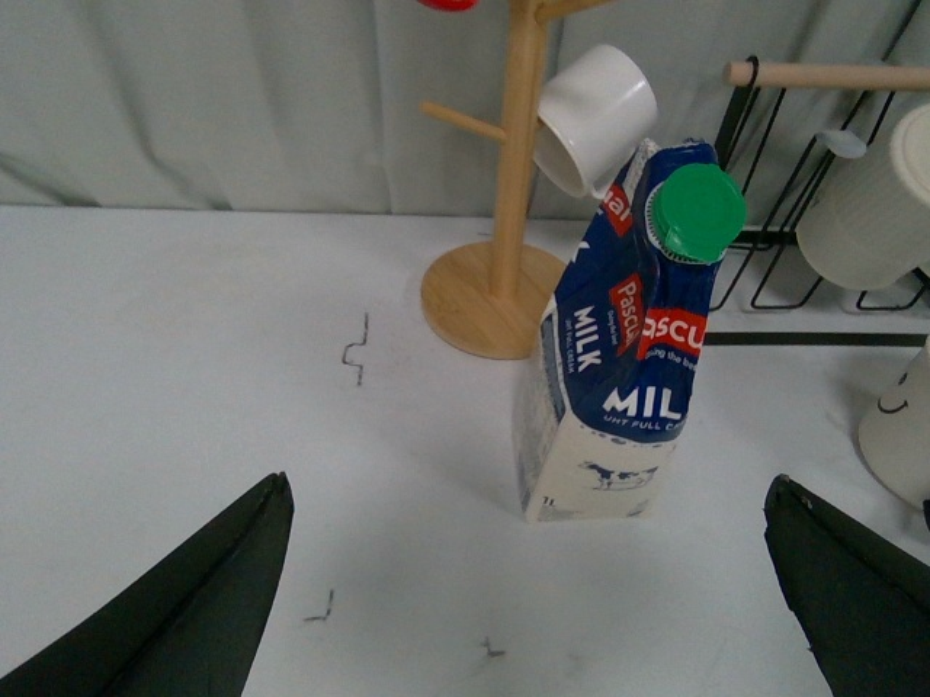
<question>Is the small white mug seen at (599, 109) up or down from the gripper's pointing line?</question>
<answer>up</answer>
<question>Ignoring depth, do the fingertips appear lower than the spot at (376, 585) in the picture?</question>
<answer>no</answer>
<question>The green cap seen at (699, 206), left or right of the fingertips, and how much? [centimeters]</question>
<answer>6.6 centimeters to the right</answer>
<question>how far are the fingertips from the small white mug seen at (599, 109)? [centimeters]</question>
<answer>about 29.6 centimeters</answer>
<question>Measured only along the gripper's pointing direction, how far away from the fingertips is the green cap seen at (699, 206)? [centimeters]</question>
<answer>about 10.5 centimeters</answer>
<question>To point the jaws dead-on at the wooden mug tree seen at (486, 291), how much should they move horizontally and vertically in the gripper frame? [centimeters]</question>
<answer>0.8 centimeters to the right, then 10.6 centimeters down</answer>
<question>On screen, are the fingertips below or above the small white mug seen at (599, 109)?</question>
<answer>below</answer>
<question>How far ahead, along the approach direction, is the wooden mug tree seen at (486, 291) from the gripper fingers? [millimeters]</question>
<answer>about 327 millimeters</answer>
